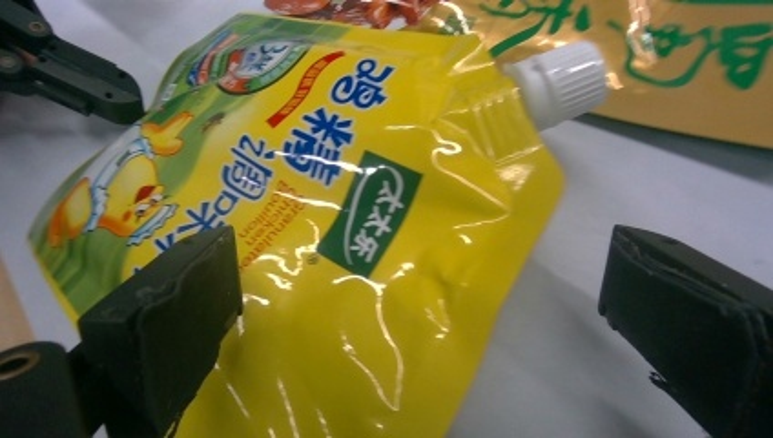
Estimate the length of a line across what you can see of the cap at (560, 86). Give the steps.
True span ~ 2.1 cm
Opposite edges: (549, 52), (571, 118)
Apparent span = sqrt((571 - 549)**2 + (118 - 52)**2) = 70 px
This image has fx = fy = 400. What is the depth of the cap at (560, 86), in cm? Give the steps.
Distance from the camera = focal length * true span / apparent span = 400 * 2.1 / 70 = 12.0 cm
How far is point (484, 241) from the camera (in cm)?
11.2
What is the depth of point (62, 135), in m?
0.21
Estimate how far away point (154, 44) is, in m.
0.23
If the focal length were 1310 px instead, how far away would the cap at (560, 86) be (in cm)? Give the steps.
Distance from the camera = focal length * true span / apparent span = 1310 * 2.1 / 70 = 39.3 cm
